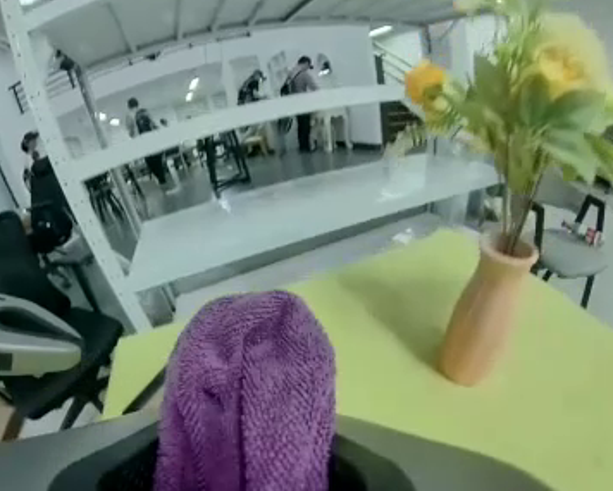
Distance of pixel x=324, y=54 relative to pixel x=419, y=324? I need it in feet. Format: JSON
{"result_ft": 15.2}
What's the spatial distance between pixel x=371, y=180 and pixel x=80, y=316? I need it in feet. Format: JSON
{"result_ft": 5.0}
Which is further off, pixel x=419, y=324 or pixel x=371, y=180? Format: JSON
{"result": "pixel x=371, y=180"}
Tell me the distance from the viewpoint to pixel x=324, y=54. I need it in feet. Format: JSON
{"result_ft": 12.3}
I want to know how far pixel x=310, y=273 is from the camera. I need it in feet. Format: JSON
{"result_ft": 4.9}
Work out how far pixel x=348, y=247 is from the camera's viewpoint. I need it in feet. Format: JSON
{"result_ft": 5.5}
